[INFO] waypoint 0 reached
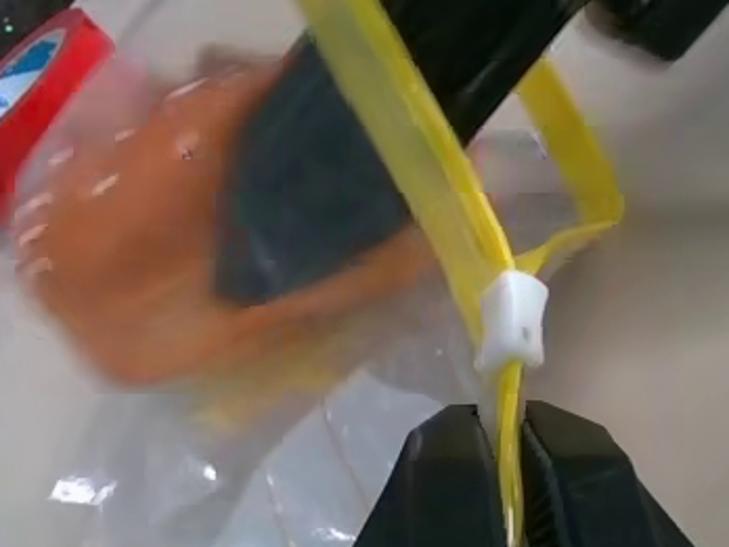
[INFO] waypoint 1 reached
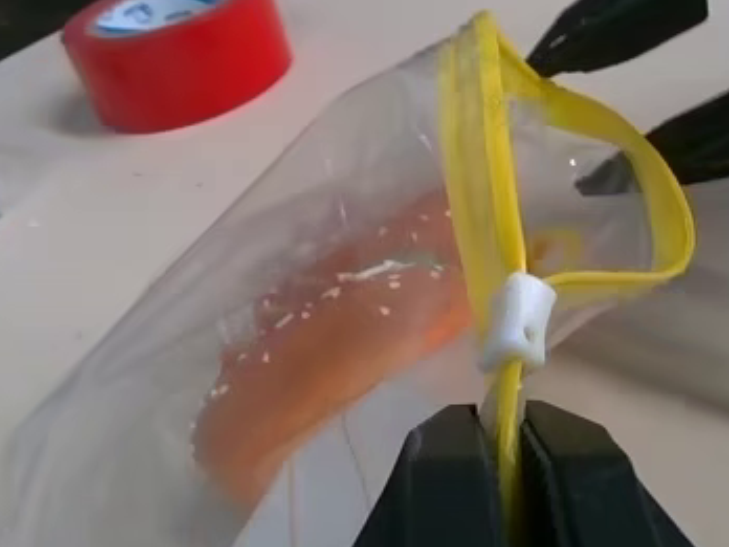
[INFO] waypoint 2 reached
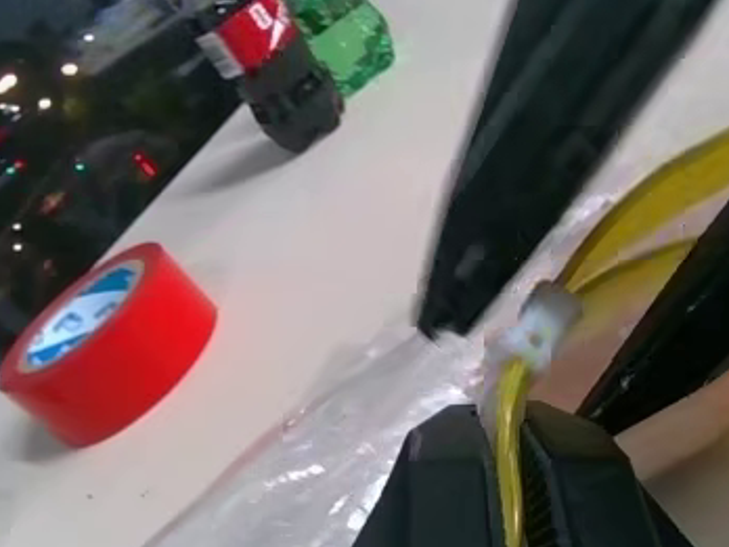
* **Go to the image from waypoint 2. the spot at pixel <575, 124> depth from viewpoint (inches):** 3.4
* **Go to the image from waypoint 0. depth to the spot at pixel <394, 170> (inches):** 4.1
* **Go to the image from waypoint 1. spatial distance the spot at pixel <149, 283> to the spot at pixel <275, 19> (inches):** 7.8
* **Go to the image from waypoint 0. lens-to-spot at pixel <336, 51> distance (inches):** 4.2
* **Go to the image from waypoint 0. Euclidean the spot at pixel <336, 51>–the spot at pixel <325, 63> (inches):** 0.2
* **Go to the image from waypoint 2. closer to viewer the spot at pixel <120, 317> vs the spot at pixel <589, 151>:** spot at pixel <589, 151>
